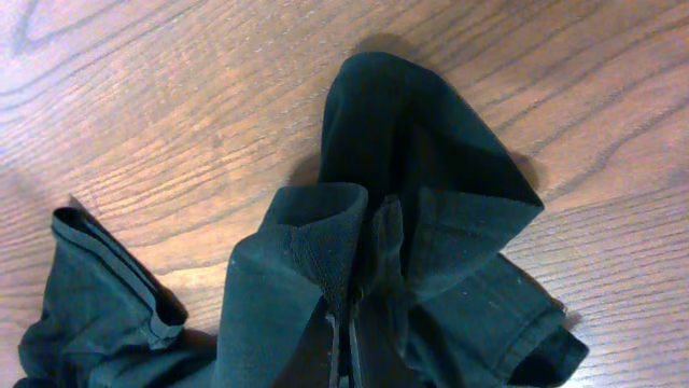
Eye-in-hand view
Question: Please give distance of point (465, 346) from point (480, 91). In centimetres, please.
Answer: Approximately 14.2 centimeters.

Question: Tell me the distance from the viewpoint to point (436, 221). In centimetres, please.
Answer: Approximately 18.4 centimeters.

Question: Based on this photo, what's the distance between point (436, 221) and point (401, 24)? In centimetres, please.
Answer: Approximately 10.8 centimeters.

